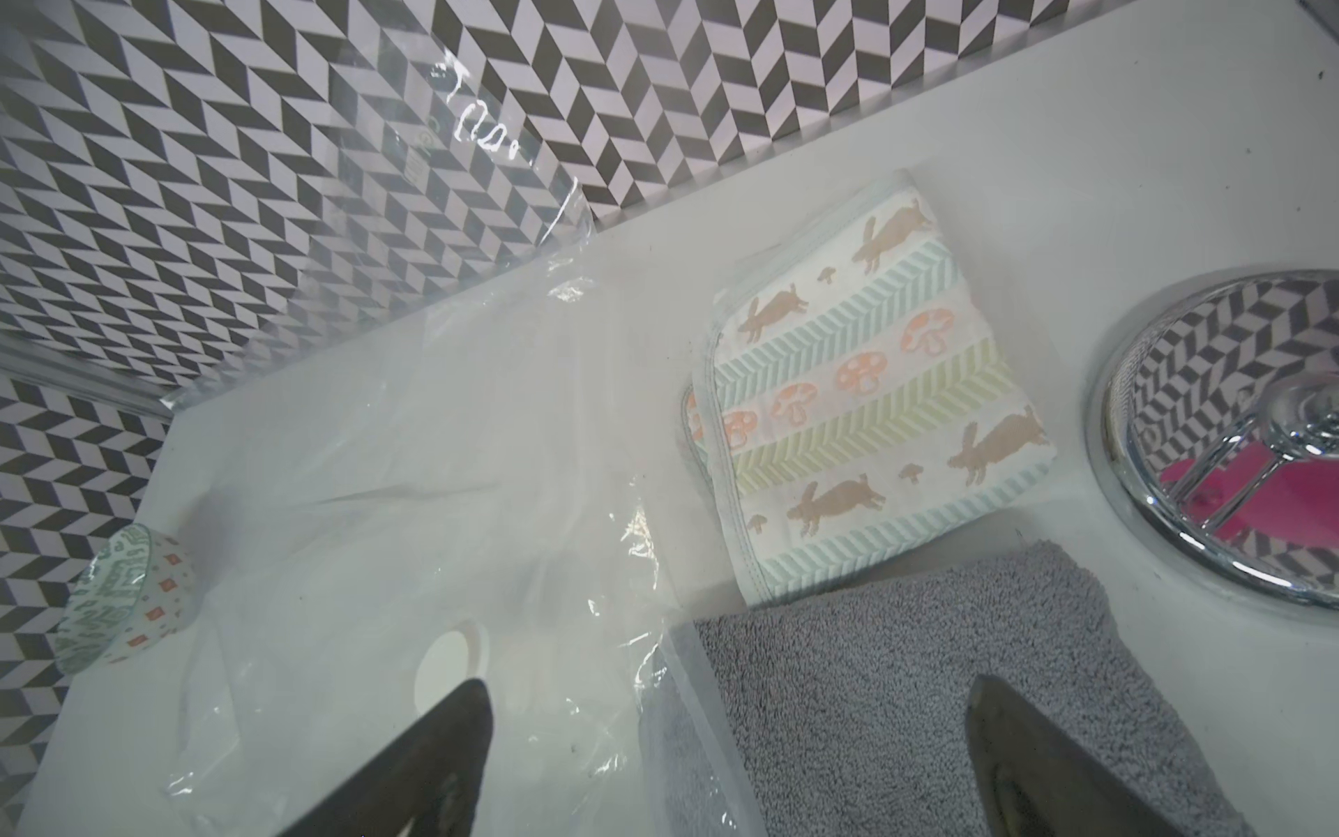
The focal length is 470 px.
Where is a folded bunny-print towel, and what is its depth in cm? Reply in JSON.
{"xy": [870, 406], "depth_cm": 25.1}
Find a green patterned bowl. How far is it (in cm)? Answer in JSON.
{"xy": [123, 602], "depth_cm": 41.2}
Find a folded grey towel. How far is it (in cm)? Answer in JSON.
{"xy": [870, 689], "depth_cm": 19.6}
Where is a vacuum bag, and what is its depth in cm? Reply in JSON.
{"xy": [399, 508], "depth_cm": 39.4}
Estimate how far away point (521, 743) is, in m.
0.28
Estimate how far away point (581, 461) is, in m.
0.34
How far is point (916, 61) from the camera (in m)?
0.35
